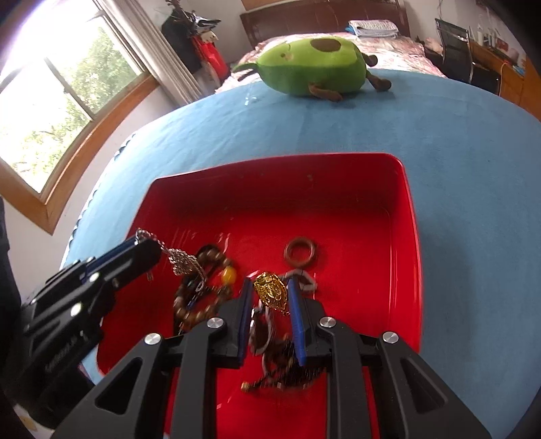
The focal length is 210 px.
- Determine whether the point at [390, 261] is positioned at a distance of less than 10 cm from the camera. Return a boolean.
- False
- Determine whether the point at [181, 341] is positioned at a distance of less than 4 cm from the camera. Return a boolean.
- False
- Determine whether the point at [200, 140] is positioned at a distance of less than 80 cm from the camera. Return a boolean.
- True
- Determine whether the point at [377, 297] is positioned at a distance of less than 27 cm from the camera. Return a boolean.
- True
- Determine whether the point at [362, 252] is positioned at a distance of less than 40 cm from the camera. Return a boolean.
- True
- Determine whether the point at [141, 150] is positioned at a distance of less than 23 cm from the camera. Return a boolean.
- False
